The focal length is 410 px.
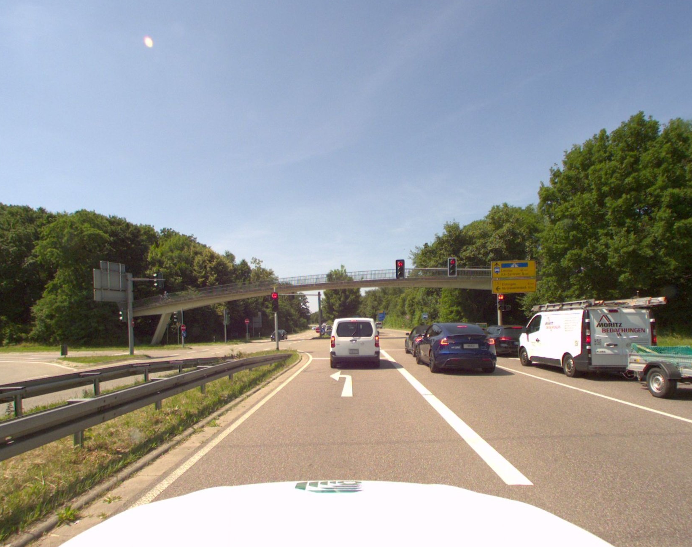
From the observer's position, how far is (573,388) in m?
9.46

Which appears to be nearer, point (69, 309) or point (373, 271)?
point (373, 271)

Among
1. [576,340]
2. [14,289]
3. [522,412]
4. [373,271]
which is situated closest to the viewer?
[522,412]

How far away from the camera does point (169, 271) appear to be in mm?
60619

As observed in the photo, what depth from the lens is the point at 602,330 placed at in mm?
11066

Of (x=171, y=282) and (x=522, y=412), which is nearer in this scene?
(x=522, y=412)

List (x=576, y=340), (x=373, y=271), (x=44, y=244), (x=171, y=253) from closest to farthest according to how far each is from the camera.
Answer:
1. (x=576, y=340)
2. (x=373, y=271)
3. (x=44, y=244)
4. (x=171, y=253)

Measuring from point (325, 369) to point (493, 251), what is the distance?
3485 centimetres

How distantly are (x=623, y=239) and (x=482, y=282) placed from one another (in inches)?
645

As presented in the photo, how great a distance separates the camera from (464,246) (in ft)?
150

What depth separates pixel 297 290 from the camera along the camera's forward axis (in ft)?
158

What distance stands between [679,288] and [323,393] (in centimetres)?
3035

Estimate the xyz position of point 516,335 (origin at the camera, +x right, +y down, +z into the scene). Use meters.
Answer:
(7.47, 2.77, 18.37)

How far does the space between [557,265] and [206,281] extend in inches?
2022

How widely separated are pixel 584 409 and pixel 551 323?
6.26m

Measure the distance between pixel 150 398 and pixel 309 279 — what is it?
4144cm

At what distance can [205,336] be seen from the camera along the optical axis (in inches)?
2367

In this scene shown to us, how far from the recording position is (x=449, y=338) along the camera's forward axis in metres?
12.3

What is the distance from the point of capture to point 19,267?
55239mm

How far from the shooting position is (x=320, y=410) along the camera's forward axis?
712 centimetres

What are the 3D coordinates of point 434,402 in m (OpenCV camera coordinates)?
(1.70, 2.49, 7.85)

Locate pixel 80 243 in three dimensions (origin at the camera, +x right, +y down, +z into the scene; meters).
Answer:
(-37.31, -4.07, 56.03)

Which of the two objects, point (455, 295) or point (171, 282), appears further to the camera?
point (171, 282)
